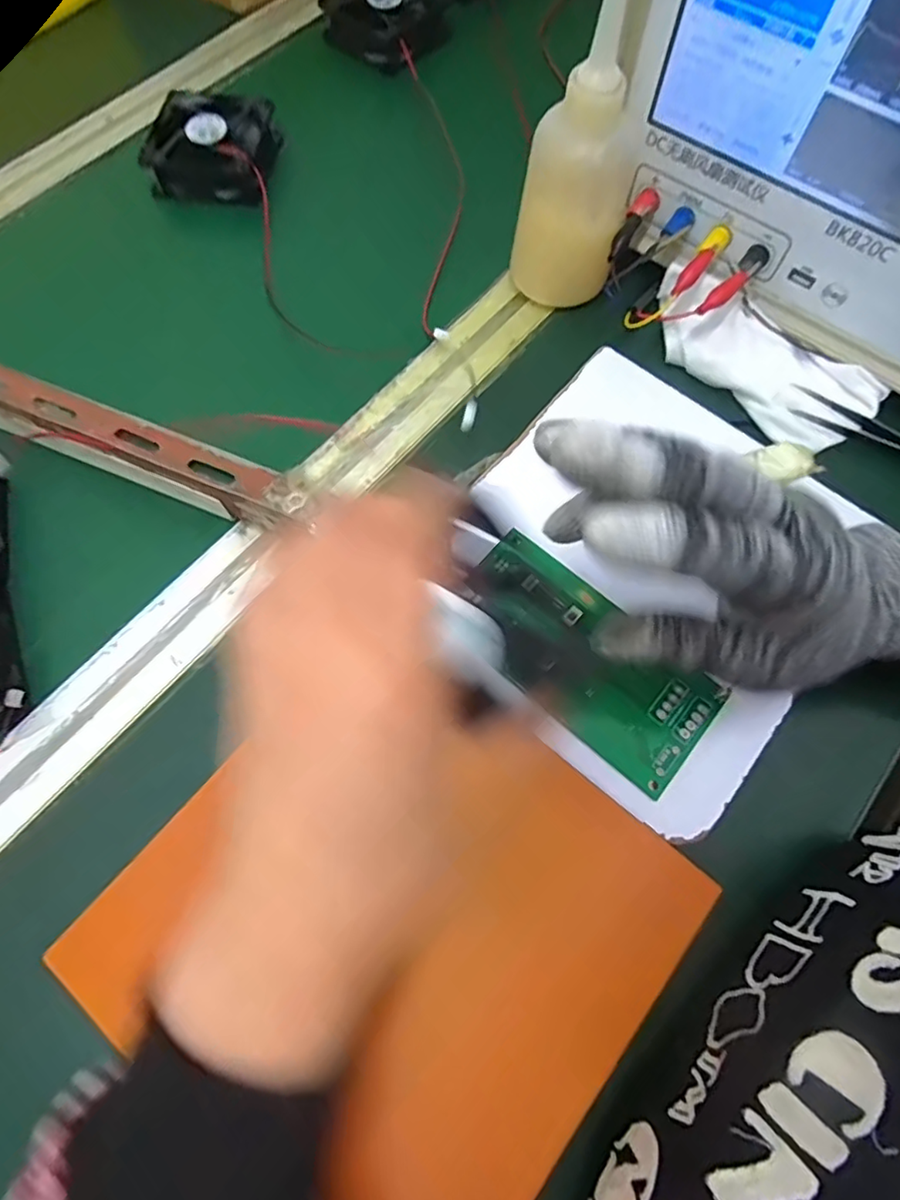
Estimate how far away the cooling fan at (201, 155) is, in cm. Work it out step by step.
Edges: (141, 148), (282, 148)
Real size ≈ 10.2 cm
Apparent size = 282 − 141 = 141 px
Focal length ≈ 600 px
Depth = focal length × real size ÷ apparent size = 600 × 10.2 ÷ 141 = 43.4 cm
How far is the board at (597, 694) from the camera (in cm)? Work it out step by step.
Edges: (478, 568), (702, 736)
Real size ≈ 13.8 cm
Apparent size = √((702 − 478)² + (736 − 568)²) = 280 px
Depth = focal length × real size ÷ apparent size = 600 × 13.8 ÷ 280 = 29.6 cm
